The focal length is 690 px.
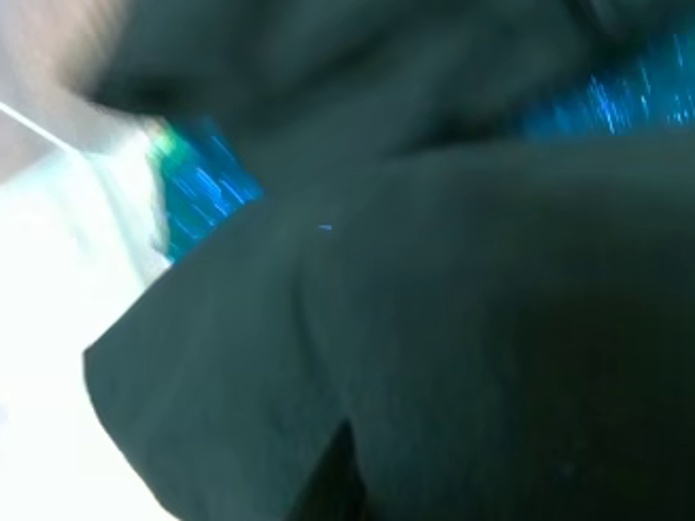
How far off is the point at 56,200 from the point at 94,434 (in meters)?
0.10

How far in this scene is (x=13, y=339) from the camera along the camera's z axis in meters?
0.29

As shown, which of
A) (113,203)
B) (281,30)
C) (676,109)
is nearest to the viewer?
(676,109)

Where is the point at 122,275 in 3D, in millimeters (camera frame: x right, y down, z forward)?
(-86, 5, 278)

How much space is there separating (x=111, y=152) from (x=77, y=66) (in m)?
0.04

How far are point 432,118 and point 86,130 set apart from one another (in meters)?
0.18

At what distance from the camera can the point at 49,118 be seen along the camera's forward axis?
302 mm

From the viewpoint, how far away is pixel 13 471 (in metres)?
0.28

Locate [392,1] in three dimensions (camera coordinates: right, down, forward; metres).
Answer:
(0.012, -0.071, 0.184)

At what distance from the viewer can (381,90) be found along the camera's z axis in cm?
18.6

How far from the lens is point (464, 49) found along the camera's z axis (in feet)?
0.59

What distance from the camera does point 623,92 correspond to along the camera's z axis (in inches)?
6.69

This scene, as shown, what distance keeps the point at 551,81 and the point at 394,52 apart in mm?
44

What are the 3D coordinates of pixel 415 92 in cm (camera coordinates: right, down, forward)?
(1.8, -4.5, 18.0)

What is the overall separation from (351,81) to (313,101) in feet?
0.04

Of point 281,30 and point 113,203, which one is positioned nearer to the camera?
point 281,30

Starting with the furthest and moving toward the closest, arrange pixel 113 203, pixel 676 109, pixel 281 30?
pixel 113 203, pixel 281 30, pixel 676 109

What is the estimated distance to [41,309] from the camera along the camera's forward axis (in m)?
0.29

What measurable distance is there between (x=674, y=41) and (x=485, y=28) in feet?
0.16

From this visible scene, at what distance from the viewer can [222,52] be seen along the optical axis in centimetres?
20.1

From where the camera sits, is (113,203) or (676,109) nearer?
(676,109)

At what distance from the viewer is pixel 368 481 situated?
0.252 ft
